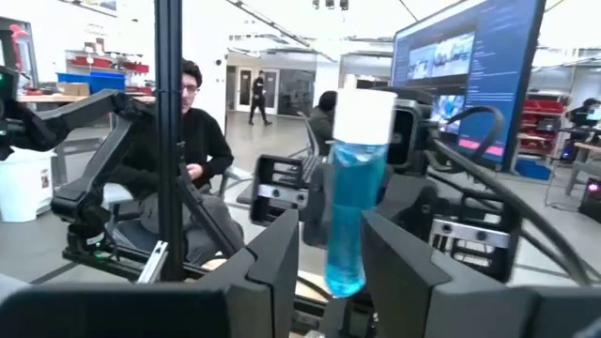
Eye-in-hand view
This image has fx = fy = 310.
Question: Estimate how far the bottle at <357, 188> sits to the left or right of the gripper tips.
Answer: 12 mm to the right

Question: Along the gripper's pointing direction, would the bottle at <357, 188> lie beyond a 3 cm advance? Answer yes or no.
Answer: no

